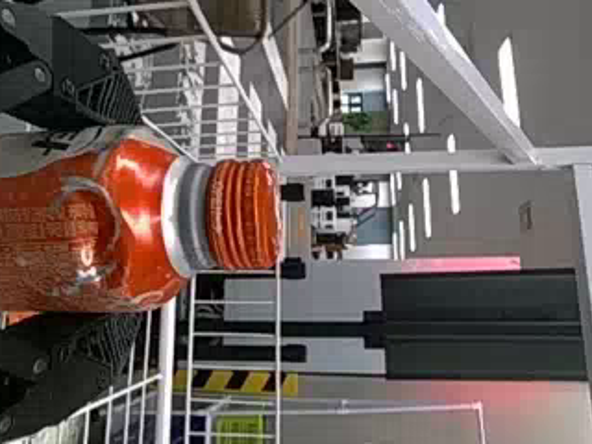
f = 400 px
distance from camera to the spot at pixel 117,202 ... 4.3 inches
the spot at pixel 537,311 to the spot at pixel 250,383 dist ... 49.6 inches
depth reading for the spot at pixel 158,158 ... 5.0 inches
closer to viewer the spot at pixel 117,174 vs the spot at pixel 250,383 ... the spot at pixel 117,174
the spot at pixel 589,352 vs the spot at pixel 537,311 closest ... the spot at pixel 589,352
